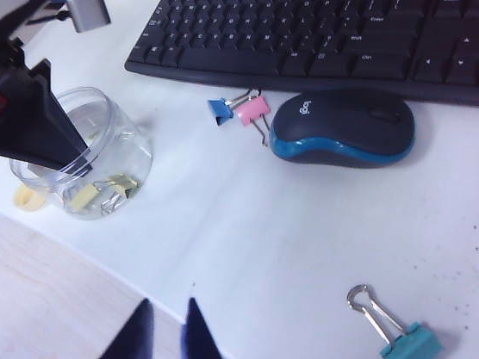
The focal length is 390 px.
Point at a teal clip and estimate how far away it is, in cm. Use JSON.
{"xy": [416, 343], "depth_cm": 19.2}
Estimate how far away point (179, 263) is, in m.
0.287
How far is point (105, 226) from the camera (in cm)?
33.8
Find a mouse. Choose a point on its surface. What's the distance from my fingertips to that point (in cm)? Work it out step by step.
Where the fingertips would meet: at (171, 303), depth ≈ 9.6 cm
Mouse: at (361, 128), depth ≈ 25.7 cm
Forward = object depth - fingertip depth = 25.7 - 9.6 = 16.1 cm
Right of the fingertips ≈ 10.9 cm
Down from the fingertips ≈ -5.2 cm
Total distance = √(forward² + right² + down²) = √(16.1² + 10.9² + (-5.2)²) = 20.1 cm
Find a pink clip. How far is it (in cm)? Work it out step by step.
Location: (256, 108)
Opposite edges: (239, 117), (266, 102)
Size in pixels = √((266 - 239)² + (117 - 102)²) = 31 px
True size ≈ 2.6 cm
Distance from the camera = focal length · true size / size in pixels = 390 · 2.6 / 31 = 32.7 cm
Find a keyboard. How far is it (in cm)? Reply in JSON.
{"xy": [386, 23], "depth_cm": 30.5}
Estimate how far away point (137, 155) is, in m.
0.344
